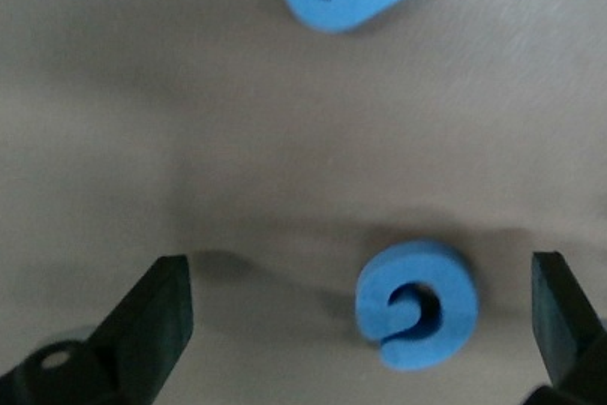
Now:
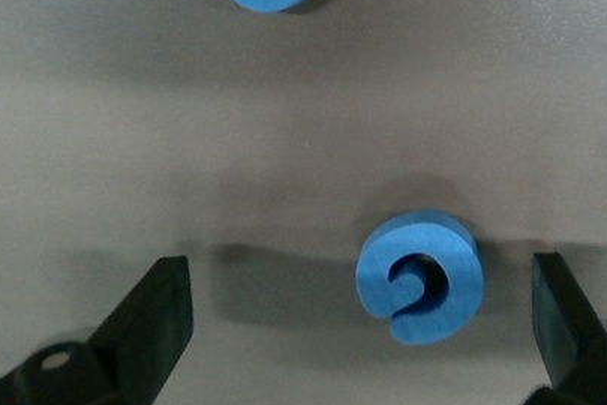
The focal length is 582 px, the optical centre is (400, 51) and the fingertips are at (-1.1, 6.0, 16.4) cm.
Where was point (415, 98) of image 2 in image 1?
[441, 134]
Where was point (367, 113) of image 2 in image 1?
[393, 142]
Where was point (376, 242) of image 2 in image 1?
[383, 266]
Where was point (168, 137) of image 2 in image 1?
[179, 147]
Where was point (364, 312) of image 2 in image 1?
[357, 335]
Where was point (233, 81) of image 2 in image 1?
[266, 94]
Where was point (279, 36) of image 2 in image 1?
[324, 55]
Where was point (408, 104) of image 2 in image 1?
[433, 139]
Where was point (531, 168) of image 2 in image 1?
[531, 216]
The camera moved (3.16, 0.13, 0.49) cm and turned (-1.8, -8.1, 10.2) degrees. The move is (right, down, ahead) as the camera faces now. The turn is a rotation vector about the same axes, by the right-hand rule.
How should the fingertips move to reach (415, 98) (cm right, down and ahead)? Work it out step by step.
In image 1: (441, 134)
Lens distortion: small
Without the rotation = (441, 134) rotated by (1.8, 8.1, -10.2) degrees = (537, 101)
Shift in x = 537 - 415 = 122 px
Pixels from centre = 537 - 400 = 137 px
Depth = (focal length * move right - pixels from centre * move ahead) / shift = (582 * 3.16 - 137 * 0.49) / 122 = (1839.12 - 67.13) / 122 = 1771.99 / 122 = 14.5 cm
Right of the camera = (x - centre x) * depth / focal length = (415 - 400) * 14.5 / 582 = 0.4 cm
Down from the camera = (y - centre y) * depth / focal length = (98 - 51) * 14.5 / 582 = 1.2 cm
Offset = (right, down, depth) - fingertips = (0.4, 1.2, 14.5) - (-1.1, 6.0, 16.4) = (1.5, -4.8, -1.9) cm
Between the fingers? no
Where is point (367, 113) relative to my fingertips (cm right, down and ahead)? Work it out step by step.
In image 1: (393, 142)
Lens distortion: small
Without the rotation = (393, 142) rotated by (1.8, 8.1, -10.2) degrees = (490, 117)
Shift in x = 490 - 367 = 123 px
Pixels from centre = 490 - 400 = 90 px
Depth = (focal length * move right - pixels from centre * move ahead) / shift = (582 * 3.16 - 90 * 0.49) / 123 = (1839.12 - 44.1) / 123 = 1795.02 / 123 = 14.6 cm
Right of the camera = (x - centre x) * depth / focal length = (367 - 400) * 14.6 / 582 = -0.8 cm
Down from the camera = (y - centre y) * depth / focal length = (113 - 51) * 14.6 / 582 = 1.6 cm
Offset = (right, down, depth) - fingertips = (-0.8, 1.6, 14.6) - (-1.1, 6.0, 16.4) = (0.3, -4.4, -1.8) cm
Between the fingers? no
